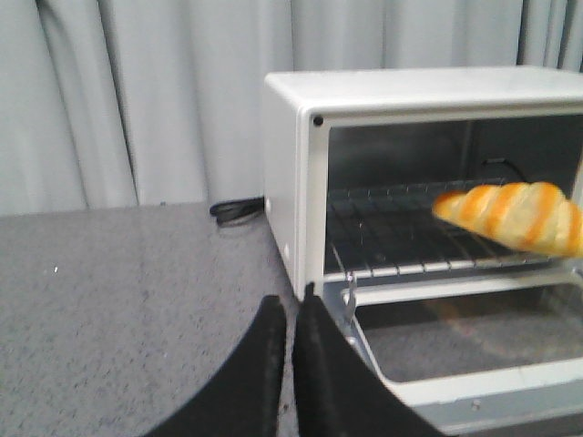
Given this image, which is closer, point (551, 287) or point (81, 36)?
point (551, 287)

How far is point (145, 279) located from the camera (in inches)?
19.84

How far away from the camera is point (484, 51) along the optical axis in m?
0.75

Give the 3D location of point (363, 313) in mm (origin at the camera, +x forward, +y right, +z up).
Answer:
(439, 69, -110)

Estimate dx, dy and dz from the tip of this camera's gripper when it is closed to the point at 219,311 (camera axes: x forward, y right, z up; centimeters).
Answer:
(33.1, -7.2, -7.8)

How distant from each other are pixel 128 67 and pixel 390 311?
18.41 inches

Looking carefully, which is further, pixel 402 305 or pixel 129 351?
pixel 402 305

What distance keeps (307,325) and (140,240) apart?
53.6cm

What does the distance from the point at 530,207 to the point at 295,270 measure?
0.21 m

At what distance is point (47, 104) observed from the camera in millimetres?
623

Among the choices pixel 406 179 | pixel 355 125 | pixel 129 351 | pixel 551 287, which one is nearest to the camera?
pixel 355 125

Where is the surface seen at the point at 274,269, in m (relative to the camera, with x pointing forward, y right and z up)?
(0.522, -0.020, -0.080)

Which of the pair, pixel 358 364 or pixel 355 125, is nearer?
pixel 358 364

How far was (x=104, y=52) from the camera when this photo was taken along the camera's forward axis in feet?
2.01

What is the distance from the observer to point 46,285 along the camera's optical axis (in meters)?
0.50

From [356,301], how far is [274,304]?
11.88 inches

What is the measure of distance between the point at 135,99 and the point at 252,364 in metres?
0.62

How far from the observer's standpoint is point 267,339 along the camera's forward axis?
3.44 inches

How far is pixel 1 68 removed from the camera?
60.1 centimetres

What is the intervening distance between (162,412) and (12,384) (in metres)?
0.13

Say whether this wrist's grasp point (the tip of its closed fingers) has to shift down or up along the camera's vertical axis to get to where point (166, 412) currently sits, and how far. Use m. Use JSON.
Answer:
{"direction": "down", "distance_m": 0.124}

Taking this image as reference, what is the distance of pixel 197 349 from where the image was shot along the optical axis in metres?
0.40

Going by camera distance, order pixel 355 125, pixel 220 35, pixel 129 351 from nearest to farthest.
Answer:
pixel 355 125 → pixel 129 351 → pixel 220 35

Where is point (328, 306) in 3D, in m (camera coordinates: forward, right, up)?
(0.385, 0.031, -0.091)

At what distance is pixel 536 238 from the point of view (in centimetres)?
37.7

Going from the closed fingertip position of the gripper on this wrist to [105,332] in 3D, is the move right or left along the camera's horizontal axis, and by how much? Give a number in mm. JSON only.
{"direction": "left", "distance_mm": 172}

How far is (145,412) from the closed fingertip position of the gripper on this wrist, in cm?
27.3
